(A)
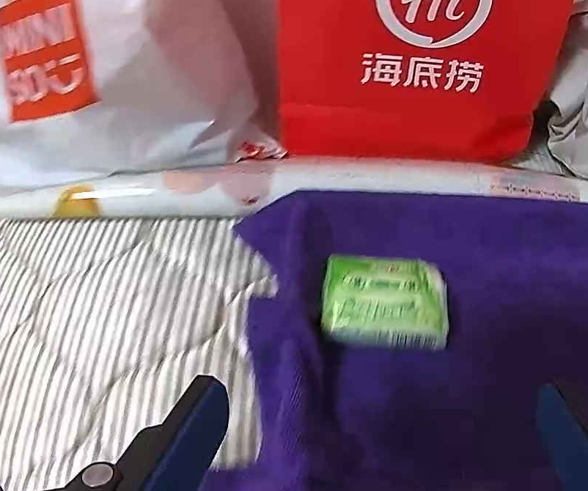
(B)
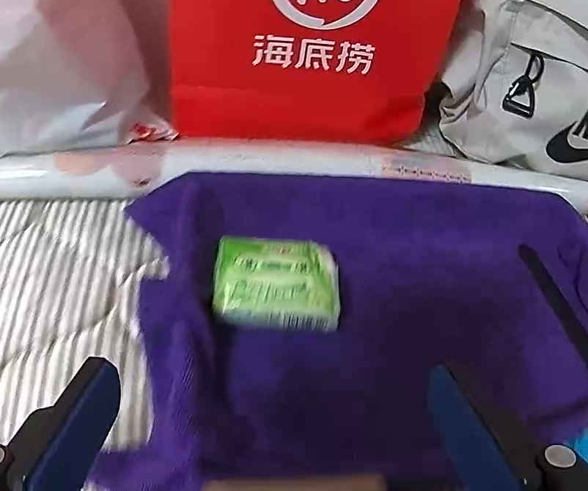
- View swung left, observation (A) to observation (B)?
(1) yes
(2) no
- 2
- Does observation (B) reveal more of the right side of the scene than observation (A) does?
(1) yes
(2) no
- 1
